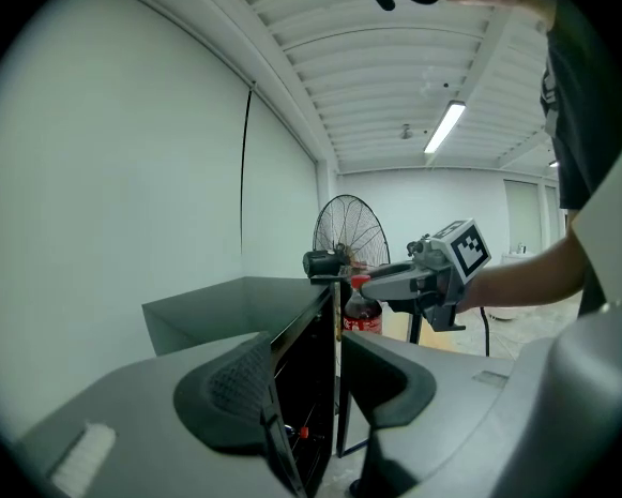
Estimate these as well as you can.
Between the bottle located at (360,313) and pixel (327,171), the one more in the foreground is the bottle located at (360,313).
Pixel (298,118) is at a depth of 154 cm.
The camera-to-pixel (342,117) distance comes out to 190 cm.
